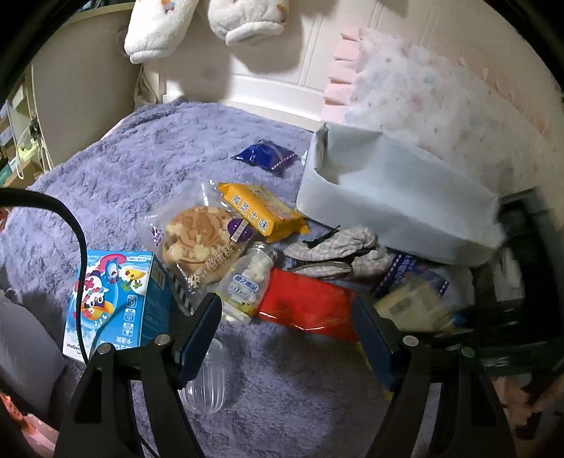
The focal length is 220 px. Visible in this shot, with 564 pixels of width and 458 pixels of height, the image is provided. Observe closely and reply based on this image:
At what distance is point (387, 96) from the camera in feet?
0.846

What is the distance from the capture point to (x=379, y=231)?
8.07 inches

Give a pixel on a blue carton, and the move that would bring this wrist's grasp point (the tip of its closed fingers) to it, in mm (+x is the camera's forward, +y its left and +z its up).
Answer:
(116, 299), offset (-14, 122, -8)

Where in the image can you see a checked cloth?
(338, 254)

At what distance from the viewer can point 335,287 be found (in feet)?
0.673

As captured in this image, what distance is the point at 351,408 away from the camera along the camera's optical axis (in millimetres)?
146

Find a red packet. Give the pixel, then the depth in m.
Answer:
[306,306], 0.191 m

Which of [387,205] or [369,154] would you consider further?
[369,154]

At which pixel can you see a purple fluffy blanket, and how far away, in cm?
[148, 165], 27.9 cm

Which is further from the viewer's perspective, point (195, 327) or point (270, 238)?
point (270, 238)

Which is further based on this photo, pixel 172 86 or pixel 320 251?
pixel 172 86

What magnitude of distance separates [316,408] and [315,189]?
20.2 cm

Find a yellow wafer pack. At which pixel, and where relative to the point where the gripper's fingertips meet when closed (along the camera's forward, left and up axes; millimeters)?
(264,211), offset (84, 21, 64)

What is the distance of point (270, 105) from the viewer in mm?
436

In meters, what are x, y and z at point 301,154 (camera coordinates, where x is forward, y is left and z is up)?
(0.357, -0.026, 0.149)

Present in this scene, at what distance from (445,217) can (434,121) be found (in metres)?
0.170

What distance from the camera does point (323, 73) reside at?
0.348m

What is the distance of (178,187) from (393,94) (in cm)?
35.0

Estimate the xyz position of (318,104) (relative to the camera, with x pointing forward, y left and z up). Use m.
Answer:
(0.405, -0.071, 0.298)

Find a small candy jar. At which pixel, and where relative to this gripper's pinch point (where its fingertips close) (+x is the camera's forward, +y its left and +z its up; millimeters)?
[246,282], offset (57, 35, -2)

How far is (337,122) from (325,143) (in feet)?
0.526

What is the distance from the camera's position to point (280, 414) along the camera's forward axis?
138mm

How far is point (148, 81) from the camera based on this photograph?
39.1cm
